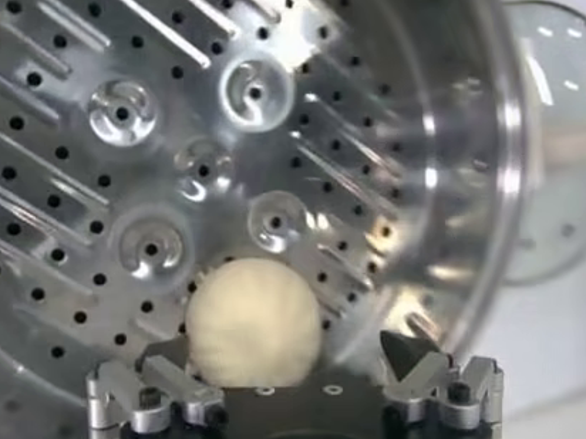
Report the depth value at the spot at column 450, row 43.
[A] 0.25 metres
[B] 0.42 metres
[A] 0.25 metres
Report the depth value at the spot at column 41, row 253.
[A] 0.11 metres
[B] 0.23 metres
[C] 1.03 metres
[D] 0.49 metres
[B] 0.23 metres
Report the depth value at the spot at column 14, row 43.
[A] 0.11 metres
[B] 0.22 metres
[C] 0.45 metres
[B] 0.22 metres
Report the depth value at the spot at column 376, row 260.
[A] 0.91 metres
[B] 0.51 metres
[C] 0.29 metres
[C] 0.29 metres
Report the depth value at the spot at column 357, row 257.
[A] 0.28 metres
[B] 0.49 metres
[A] 0.28 metres
